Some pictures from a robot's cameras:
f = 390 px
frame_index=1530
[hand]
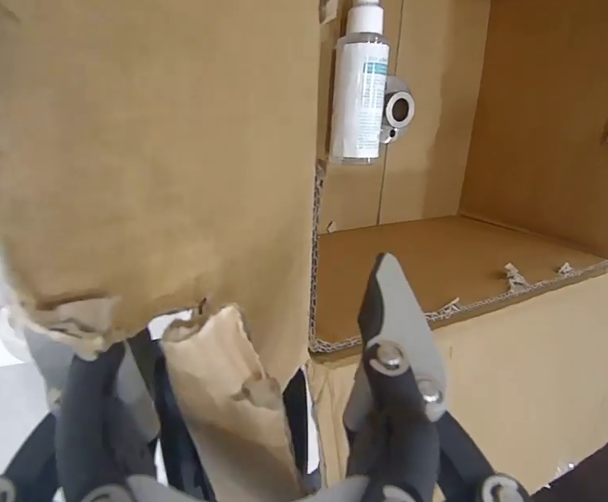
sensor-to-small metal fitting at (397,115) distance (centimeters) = 35.1
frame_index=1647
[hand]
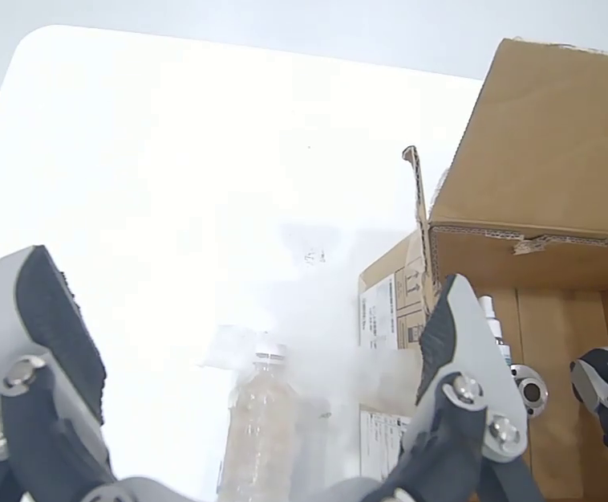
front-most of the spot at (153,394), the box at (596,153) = box at (596,153)
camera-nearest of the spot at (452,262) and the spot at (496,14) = spot at (452,262)
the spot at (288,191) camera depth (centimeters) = 45.4
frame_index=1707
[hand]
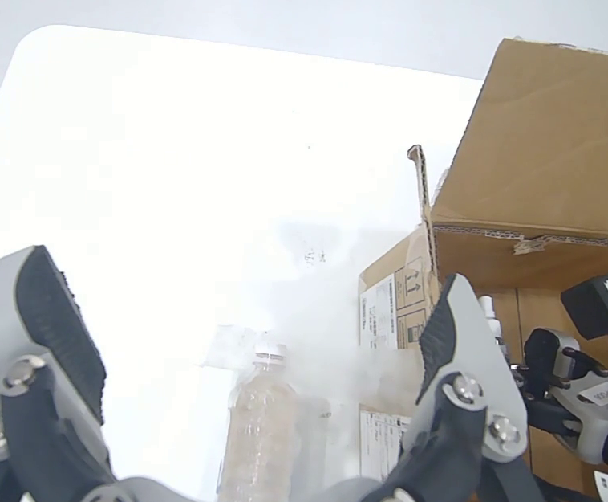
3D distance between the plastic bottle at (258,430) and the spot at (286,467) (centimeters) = 4.1
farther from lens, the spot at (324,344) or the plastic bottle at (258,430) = spot at (324,344)
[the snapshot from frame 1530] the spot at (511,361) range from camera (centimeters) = 24.9
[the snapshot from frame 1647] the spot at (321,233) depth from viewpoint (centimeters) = 44.6
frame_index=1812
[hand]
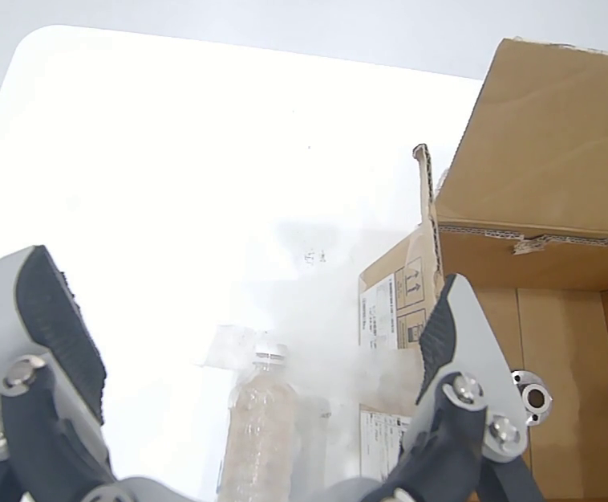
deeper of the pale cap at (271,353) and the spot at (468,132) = pale cap at (271,353)
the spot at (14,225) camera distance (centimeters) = 38.4
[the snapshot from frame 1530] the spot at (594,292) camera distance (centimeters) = 30.7
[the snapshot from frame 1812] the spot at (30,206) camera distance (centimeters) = 39.2
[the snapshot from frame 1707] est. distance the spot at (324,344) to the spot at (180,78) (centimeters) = 37.2
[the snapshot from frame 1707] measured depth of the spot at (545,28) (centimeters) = 149.7
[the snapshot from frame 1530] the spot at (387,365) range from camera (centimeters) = 9.3
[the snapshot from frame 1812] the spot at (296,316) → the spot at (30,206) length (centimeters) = 32.4
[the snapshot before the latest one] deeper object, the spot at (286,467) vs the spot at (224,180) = spot at (224,180)
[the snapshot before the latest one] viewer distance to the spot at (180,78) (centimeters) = 47.3
